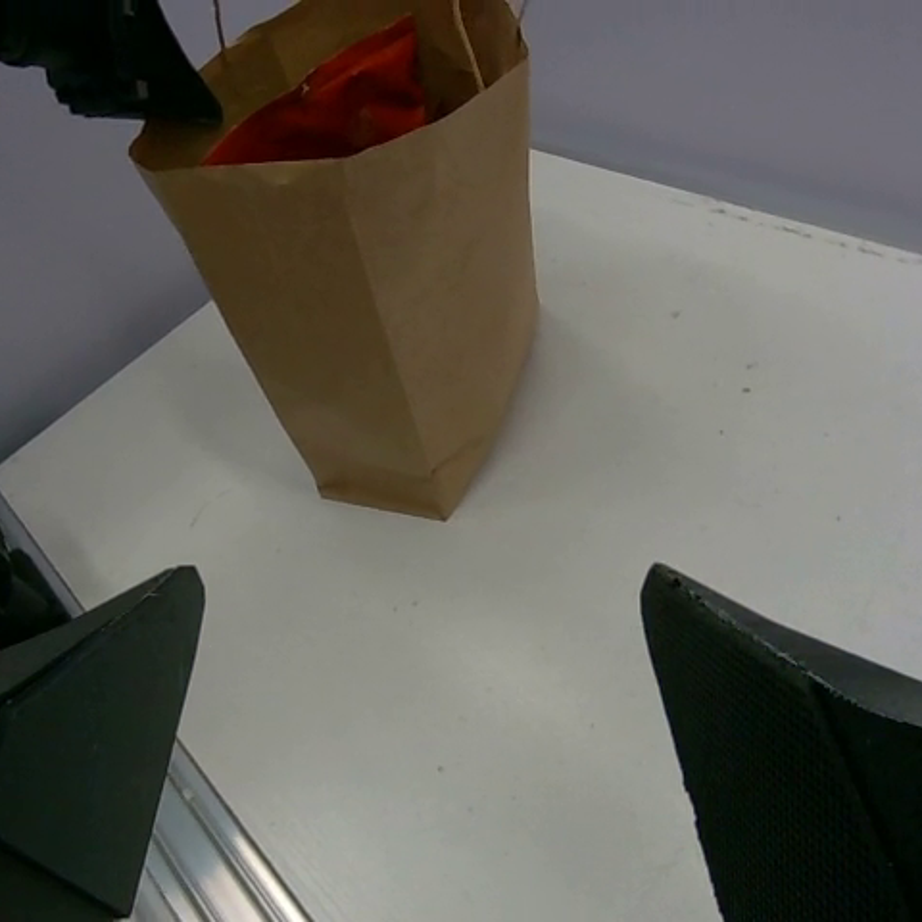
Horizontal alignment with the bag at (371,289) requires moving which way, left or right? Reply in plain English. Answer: Relative to my fingers, the bag at (371,289) is on my left.
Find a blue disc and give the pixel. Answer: This photo doesn't show any blue disc.
